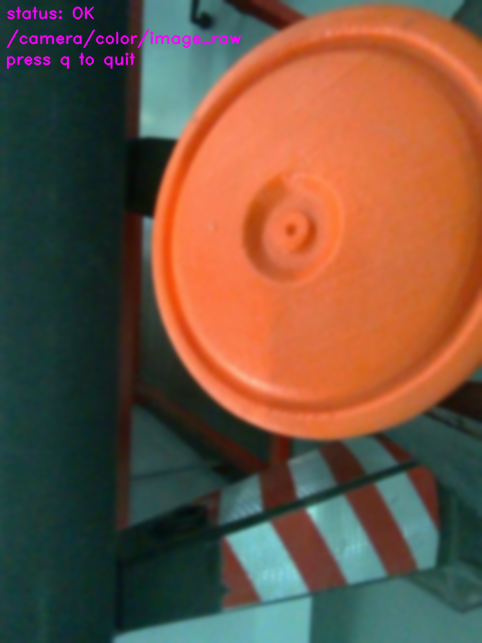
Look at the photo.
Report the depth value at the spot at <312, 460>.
Around 28.6 inches
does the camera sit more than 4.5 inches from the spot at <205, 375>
Nope
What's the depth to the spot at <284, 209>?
Around 2.5 inches
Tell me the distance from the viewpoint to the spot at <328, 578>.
Around 23.7 inches
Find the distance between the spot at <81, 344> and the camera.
Around 8.7 inches
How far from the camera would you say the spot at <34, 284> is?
Around 8.2 inches
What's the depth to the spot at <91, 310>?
Around 8.8 inches
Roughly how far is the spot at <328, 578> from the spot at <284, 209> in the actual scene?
Around 27.0 inches
